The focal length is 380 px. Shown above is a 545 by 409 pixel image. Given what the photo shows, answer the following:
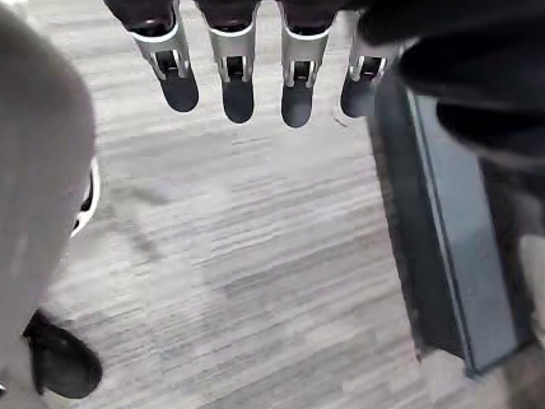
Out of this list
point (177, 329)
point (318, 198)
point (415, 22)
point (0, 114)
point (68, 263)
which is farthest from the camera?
point (318, 198)

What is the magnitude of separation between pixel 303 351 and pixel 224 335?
14.9cm

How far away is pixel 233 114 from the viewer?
16.7cm

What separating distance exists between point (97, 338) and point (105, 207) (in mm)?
195

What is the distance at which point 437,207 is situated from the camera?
63.9 cm

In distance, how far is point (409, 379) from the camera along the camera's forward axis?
2.499 ft

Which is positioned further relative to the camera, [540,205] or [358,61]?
[358,61]

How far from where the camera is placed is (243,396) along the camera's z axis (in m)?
0.657

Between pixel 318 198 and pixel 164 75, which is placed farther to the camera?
pixel 318 198

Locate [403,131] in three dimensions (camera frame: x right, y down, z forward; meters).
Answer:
(0.228, -0.127, 0.671)

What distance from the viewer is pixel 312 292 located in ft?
2.271

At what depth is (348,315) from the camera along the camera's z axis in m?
0.716

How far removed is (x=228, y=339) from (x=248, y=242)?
166 millimetres

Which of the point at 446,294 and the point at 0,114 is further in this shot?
the point at 446,294

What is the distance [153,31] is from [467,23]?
3.30 inches

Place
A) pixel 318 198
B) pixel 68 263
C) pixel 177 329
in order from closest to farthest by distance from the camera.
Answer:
pixel 68 263
pixel 177 329
pixel 318 198

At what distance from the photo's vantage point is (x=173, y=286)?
615 millimetres

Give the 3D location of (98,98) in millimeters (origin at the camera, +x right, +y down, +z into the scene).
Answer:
(-254, -155, 578)

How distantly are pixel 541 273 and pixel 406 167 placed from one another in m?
0.620

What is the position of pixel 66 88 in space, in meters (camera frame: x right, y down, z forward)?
(-0.076, -0.043, 0.146)

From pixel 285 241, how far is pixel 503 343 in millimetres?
417

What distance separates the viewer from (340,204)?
27.69 inches

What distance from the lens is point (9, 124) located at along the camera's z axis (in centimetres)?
11.9
